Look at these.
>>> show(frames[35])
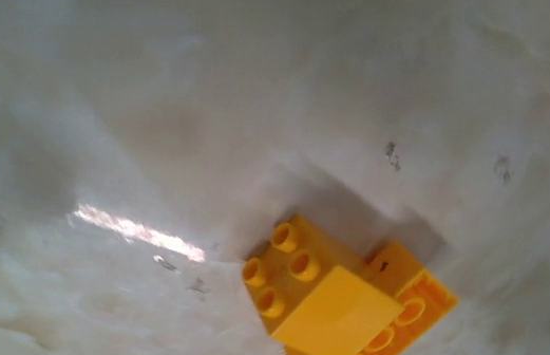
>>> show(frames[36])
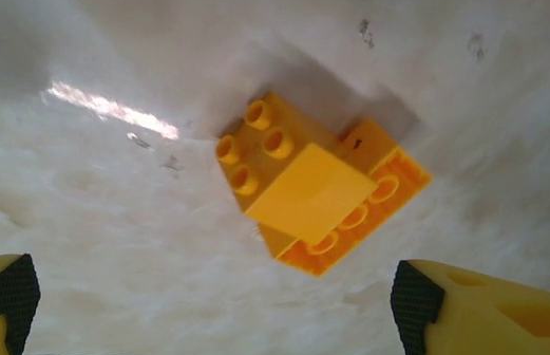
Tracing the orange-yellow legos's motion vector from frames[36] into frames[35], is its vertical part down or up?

Down

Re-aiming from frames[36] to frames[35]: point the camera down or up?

Up

